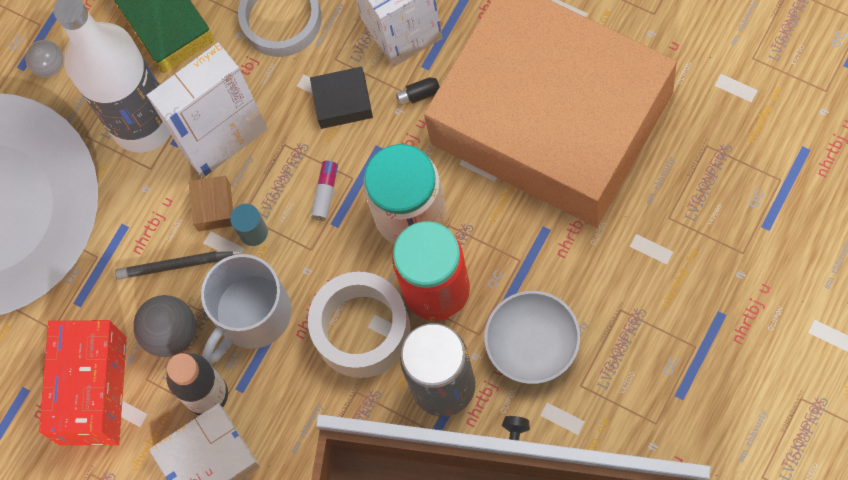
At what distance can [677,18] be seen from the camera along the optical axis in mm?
1983

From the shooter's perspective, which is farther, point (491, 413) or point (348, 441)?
point (491, 413)

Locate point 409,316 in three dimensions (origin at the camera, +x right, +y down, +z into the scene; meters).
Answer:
(-0.016, 0.083, 1.906)

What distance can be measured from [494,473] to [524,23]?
49.3cm

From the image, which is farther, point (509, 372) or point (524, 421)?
point (509, 372)

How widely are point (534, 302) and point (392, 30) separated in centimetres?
33.2

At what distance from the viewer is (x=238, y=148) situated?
1973 mm

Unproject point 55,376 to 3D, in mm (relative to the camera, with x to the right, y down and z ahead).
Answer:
(-385, 143, 1843)

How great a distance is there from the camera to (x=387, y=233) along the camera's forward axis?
1896 mm

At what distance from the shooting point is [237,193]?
6.450ft

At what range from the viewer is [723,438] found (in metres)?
1.837

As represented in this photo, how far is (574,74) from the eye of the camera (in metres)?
1.874

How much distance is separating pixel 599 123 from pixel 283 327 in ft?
1.322

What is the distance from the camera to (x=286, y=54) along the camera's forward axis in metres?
2.006

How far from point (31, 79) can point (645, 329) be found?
0.759 meters

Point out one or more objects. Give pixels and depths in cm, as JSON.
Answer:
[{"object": "box", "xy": [208, 110], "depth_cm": 184.9}]

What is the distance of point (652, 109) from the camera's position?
187.3cm

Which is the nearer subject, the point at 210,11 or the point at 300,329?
the point at 300,329
